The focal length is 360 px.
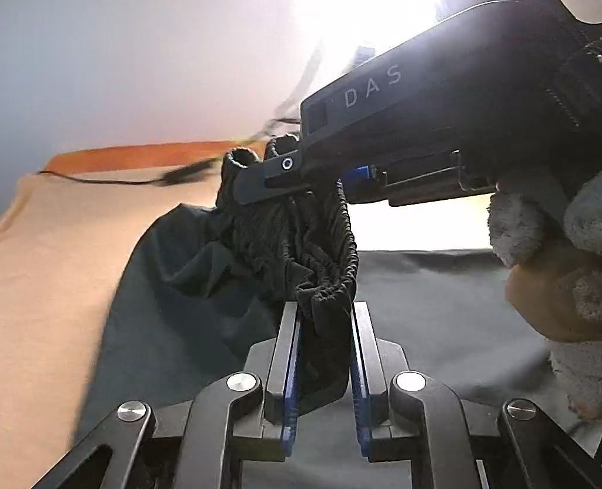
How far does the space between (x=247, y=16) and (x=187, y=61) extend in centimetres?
10.6

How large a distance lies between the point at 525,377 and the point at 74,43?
0.67 m

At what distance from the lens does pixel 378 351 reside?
0.308 feet

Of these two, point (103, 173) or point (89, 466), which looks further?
point (103, 173)

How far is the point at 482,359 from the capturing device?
258mm

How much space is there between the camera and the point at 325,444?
209mm

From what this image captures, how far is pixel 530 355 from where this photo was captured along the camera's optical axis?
0.25 metres

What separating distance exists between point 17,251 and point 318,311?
381mm

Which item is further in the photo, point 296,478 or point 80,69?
point 80,69

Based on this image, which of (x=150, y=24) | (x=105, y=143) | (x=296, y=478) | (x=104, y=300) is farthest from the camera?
(x=105, y=143)

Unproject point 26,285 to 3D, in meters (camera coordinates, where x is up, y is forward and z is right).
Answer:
(-0.047, 0.283, -0.275)

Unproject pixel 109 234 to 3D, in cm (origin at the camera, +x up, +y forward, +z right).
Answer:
(0.7, 35.7, -21.1)

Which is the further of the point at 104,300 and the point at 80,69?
the point at 80,69

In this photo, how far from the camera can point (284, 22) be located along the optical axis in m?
0.43

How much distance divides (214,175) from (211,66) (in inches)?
6.25

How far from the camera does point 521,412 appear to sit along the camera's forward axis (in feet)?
0.21

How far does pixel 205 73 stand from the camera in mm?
462

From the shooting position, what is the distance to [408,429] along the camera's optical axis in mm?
69

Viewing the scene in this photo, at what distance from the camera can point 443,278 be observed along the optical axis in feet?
1.11

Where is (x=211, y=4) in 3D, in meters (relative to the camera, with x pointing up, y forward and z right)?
(0.318, 0.397, -0.127)

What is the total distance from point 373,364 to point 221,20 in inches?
19.06

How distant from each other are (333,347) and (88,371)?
22.0 cm

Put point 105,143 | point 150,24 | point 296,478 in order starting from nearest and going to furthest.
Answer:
point 296,478, point 150,24, point 105,143
